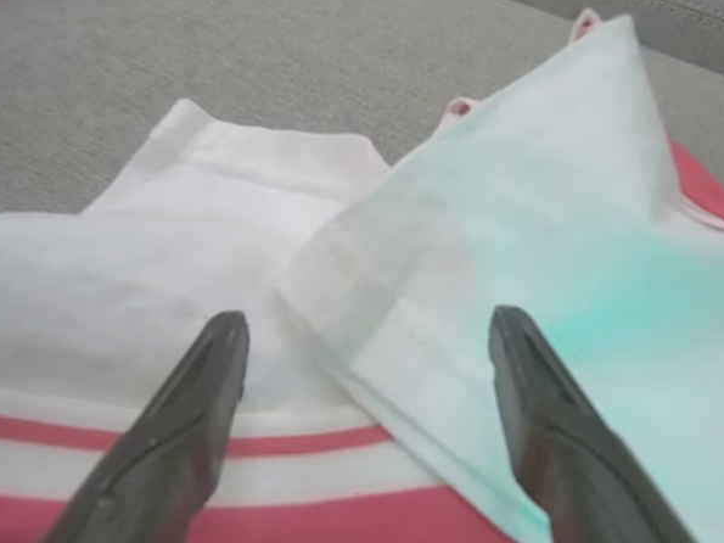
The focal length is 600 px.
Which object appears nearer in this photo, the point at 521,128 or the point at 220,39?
the point at 521,128

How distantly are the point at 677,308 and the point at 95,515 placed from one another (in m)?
0.110

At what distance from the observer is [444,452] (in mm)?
107

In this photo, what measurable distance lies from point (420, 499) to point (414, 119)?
125 millimetres

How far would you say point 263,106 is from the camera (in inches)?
7.46

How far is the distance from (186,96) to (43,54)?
0.056 m

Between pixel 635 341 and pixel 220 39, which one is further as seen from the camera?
pixel 220 39

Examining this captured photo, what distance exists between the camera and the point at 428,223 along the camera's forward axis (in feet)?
0.390

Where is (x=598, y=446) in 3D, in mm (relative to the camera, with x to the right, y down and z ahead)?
(30, 23, 77)

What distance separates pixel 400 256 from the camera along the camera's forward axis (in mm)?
118

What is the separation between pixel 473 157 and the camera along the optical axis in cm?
12.0

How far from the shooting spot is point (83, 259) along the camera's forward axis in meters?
0.114

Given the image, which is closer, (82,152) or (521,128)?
(521,128)

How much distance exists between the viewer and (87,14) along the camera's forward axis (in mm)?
220

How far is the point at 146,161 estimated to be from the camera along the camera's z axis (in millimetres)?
160

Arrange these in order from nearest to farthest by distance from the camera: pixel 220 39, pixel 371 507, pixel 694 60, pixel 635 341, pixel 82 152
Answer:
pixel 371 507 → pixel 635 341 → pixel 82 152 → pixel 220 39 → pixel 694 60

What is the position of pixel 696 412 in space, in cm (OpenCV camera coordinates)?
(6.7, 2.8, 11.9)

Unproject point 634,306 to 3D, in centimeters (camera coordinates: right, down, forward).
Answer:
(5.4, 0.7, 11.9)

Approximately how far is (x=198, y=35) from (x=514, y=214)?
151mm

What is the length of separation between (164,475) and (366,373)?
0.047m

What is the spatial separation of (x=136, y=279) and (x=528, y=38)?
0.200 m

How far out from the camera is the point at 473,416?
10.9 centimetres

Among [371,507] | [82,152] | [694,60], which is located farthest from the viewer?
[694,60]
